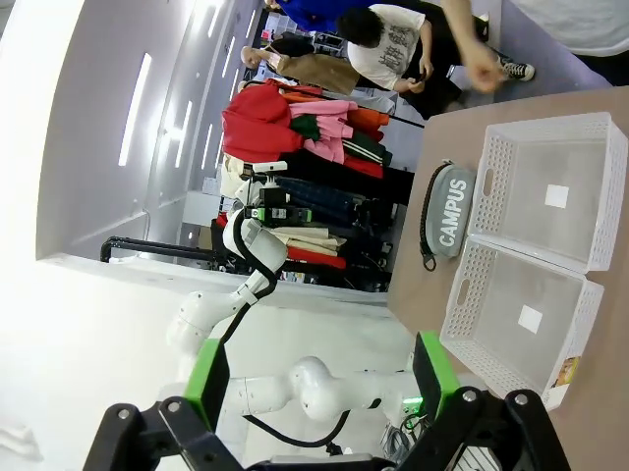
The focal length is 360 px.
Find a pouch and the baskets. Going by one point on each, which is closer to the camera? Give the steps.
Pouch: pixel (451, 210), depth ≈ 74.5 cm
Baskets: pixel (462, 305), depth ≈ 62.9 cm
Comparison: 62.9 < 74.5
Closer to the camera: baskets
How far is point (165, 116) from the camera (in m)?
3.73
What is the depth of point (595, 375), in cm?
35.8
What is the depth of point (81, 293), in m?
1.73
